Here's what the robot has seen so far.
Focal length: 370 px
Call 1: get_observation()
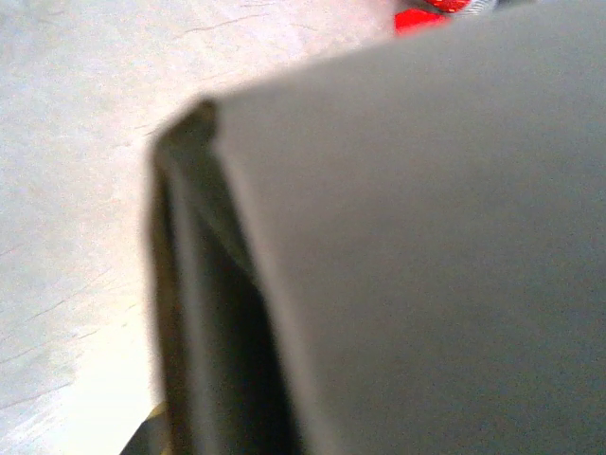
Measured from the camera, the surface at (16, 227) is 172 millimeters away.
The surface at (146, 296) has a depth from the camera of 216 millimeters.
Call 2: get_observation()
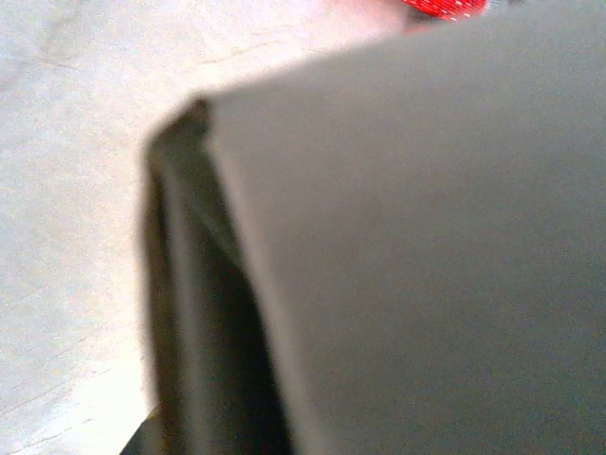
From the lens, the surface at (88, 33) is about 177 millimeters away.
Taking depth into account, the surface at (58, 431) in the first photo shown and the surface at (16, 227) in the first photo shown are 110 millimeters apart.
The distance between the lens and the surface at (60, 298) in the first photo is 187 millimeters.
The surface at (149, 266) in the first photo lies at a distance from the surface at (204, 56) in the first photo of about 130 millimeters.
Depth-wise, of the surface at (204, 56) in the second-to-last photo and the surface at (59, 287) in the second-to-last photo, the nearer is the surface at (59, 287) in the second-to-last photo.
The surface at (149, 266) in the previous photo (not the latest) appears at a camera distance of 216 millimeters.
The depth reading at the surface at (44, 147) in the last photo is 171 millimeters.
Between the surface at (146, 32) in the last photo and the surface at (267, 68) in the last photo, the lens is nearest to the surface at (146, 32) in the last photo.
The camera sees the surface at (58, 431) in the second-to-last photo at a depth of 194 millimeters.
